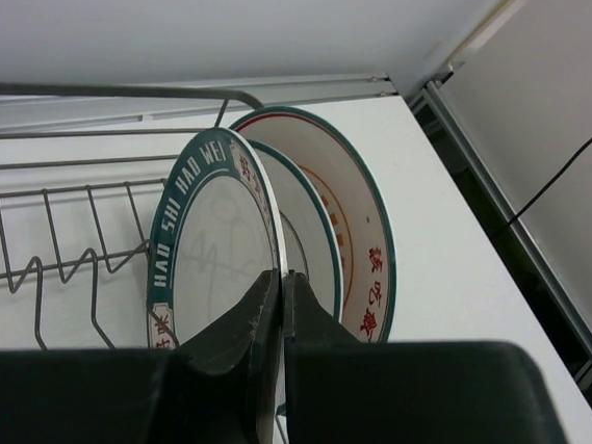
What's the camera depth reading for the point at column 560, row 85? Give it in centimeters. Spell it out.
sixty-six centimetres

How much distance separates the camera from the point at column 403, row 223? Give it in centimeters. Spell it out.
fifty-one centimetres

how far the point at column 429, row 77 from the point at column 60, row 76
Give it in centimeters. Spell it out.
sixty-seven centimetres

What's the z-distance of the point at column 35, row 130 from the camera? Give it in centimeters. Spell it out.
thirty-five centimetres

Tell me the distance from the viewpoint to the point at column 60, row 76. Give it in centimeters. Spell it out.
thirty-nine centimetres

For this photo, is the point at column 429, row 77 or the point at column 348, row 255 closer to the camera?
the point at column 348, row 255

